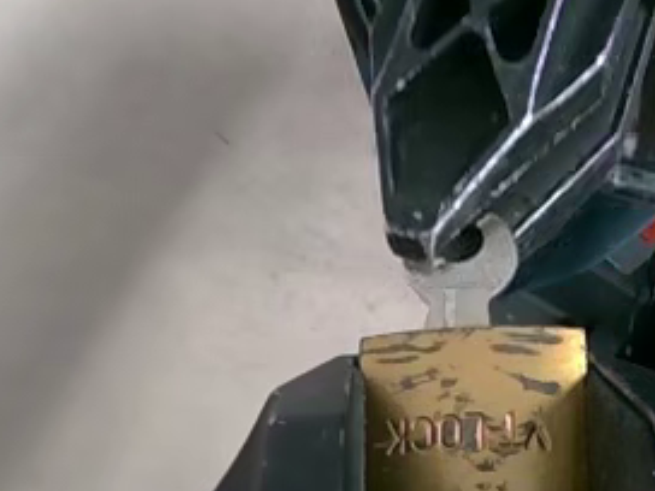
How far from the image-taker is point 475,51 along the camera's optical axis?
9.6cm

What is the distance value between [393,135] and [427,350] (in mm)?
22

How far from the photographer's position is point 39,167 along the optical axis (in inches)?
10.22

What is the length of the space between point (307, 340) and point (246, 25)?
0.433 ft

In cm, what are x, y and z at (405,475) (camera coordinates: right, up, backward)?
(0.7, -2.2, -8.7)

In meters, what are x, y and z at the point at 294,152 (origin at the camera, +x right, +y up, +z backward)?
(-0.010, 0.031, -0.325)

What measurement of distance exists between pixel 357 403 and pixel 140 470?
146 mm

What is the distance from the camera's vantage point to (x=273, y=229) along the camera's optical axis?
298 mm

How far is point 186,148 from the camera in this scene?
0.974 ft

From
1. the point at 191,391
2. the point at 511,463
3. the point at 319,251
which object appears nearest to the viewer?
the point at 511,463

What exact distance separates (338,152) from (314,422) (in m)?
0.26

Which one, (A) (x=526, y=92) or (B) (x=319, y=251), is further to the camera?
(B) (x=319, y=251)

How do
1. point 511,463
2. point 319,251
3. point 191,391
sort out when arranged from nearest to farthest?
point 511,463
point 191,391
point 319,251

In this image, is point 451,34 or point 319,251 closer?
point 451,34

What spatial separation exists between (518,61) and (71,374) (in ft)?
0.53

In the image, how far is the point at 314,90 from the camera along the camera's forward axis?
353 mm

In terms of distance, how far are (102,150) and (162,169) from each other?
1.8 centimetres

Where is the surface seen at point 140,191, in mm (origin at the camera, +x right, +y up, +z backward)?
(-53, 15, -276)

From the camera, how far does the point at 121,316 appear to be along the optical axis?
0.25 meters

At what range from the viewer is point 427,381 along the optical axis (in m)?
0.09

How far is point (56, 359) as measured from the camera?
22.7 centimetres

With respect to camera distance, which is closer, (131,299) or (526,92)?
(526,92)

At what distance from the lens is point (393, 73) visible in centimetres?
9.8
